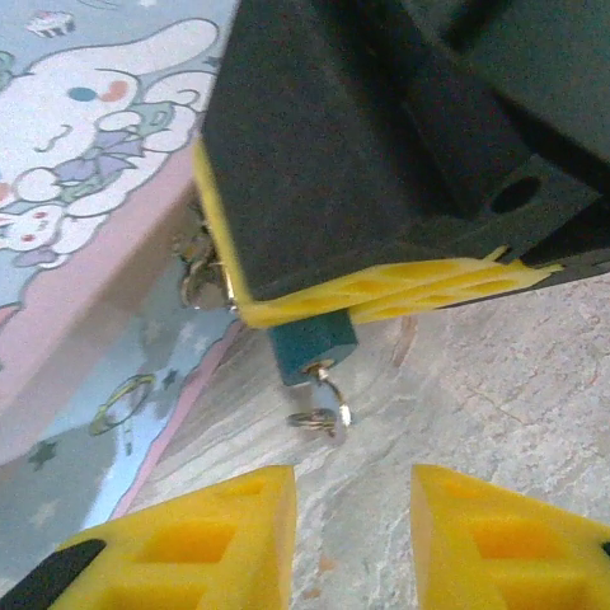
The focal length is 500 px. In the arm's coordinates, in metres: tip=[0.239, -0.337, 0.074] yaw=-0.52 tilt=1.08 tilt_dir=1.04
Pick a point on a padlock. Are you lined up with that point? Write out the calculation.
Padlock: at (315, 341)
Spot straight below the gripper: (346, 552)
Offset right in the picture ~ -0.007 m
Offset up in the picture ~ 0.027 m
Picture right, in the arm's axes = (cos(yaw), sin(yaw)) = (cos(-0.52), sin(-0.52)) = (0.868, -0.497)
Picture up, in the arm's axes = (-sin(yaw), cos(yaw)) = (0.497, 0.868)
Move = offset right * picture right + offset up * picture up = -0.007 * (0.868, -0.497) + 0.027 * (0.497, 0.868) = (0.007, 0.027) m
Target = tip + move = (0.239, -0.337) + (0.007, 0.027) = (0.246, -0.310) m
Length of the move = sqrt(0.007**2 + 0.027**2) = 0.028 m
Lined up (within 0.02 m)? 0.028 >= 0.02, so no
